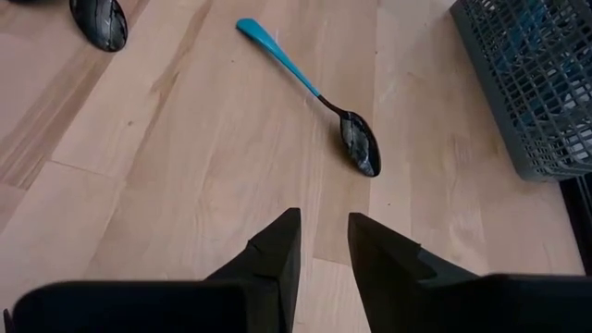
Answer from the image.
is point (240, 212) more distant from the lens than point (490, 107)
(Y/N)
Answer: N
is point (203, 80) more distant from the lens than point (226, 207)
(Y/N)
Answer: Y
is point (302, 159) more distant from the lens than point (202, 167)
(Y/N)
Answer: Y
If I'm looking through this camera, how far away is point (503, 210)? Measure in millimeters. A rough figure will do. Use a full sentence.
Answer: Point (503, 210) appears at a camera distance of 334 mm.
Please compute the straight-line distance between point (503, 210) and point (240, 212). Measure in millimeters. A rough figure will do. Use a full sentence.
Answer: The Euclidean distance from point (503, 210) to point (240, 212) measures 297 mm.
